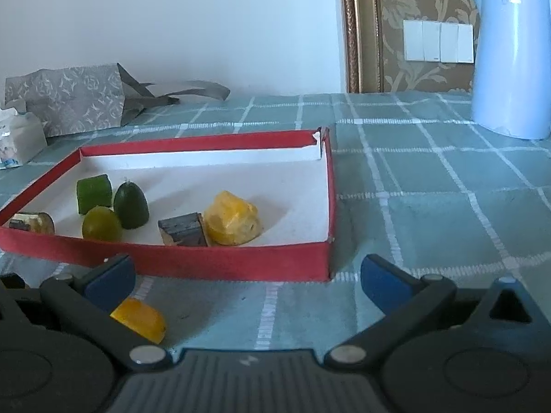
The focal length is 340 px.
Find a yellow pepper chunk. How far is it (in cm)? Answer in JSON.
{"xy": [230, 218], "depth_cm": 25.6}
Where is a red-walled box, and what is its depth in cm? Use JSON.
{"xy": [281, 170], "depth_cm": 36.1}
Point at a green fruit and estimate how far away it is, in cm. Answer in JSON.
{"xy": [129, 203], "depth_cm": 28.5}
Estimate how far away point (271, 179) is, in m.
0.348
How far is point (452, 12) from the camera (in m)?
0.592
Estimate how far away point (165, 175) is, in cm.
38.3
